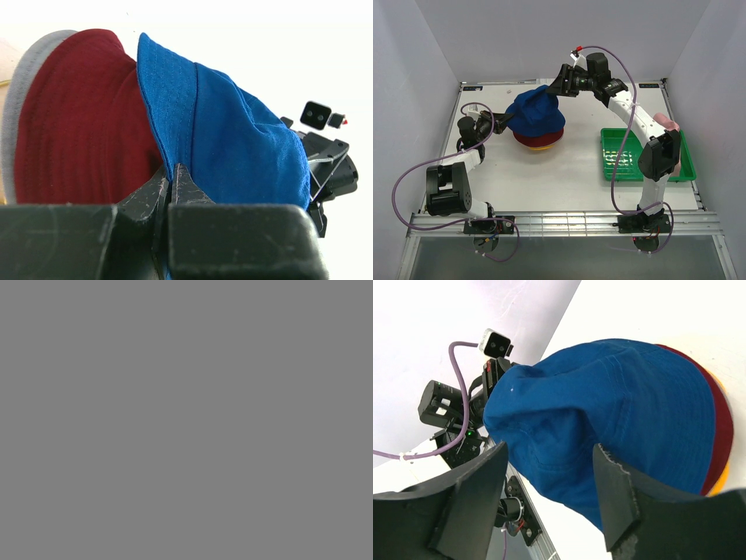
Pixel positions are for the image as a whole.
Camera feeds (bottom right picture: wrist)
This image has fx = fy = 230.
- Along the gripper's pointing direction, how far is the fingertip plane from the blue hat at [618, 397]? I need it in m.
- 0.027 m
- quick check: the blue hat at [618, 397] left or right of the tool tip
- right
